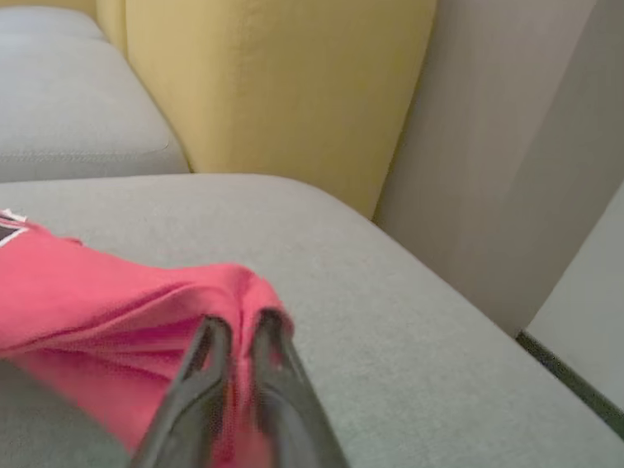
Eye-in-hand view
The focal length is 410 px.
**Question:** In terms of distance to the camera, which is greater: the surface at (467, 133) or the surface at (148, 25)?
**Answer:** the surface at (148, 25)

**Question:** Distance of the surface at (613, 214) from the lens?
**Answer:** 713 mm

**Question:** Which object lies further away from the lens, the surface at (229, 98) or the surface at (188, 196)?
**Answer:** the surface at (229, 98)

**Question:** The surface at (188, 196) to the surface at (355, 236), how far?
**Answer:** 172 mm

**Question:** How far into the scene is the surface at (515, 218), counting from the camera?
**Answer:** 618 mm

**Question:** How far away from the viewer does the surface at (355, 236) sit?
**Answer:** 405 mm

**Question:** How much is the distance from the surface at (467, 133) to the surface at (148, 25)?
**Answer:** 762 mm

